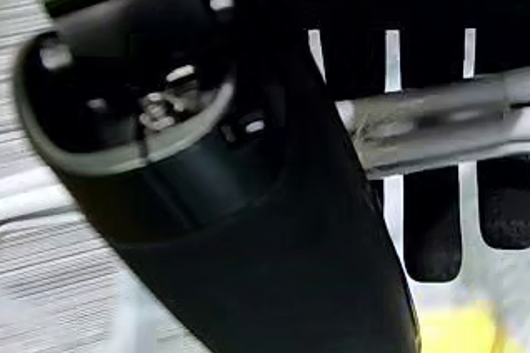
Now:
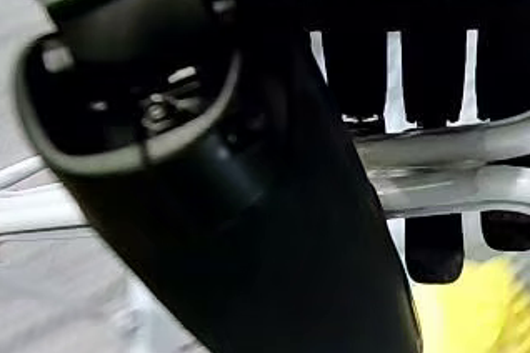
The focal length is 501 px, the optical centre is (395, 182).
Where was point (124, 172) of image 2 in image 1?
on the gripper
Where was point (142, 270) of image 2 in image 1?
on the gripper
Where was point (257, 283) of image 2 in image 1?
on the gripper
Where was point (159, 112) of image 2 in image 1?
on the gripper
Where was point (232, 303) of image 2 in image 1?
on the gripper
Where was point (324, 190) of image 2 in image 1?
on the gripper
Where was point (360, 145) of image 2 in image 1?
on the gripper
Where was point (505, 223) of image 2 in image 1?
on the gripper
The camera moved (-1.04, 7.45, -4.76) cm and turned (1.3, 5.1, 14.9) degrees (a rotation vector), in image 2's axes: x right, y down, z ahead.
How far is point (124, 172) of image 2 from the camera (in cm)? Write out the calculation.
Same point in image 1: it moves with the camera, so can't triangulate
Estimated depth ≈ 5.2 cm
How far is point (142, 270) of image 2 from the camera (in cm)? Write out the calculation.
Same point in image 1: it moves with the camera, so can't triangulate
Estimated depth ≈ 6.2 cm
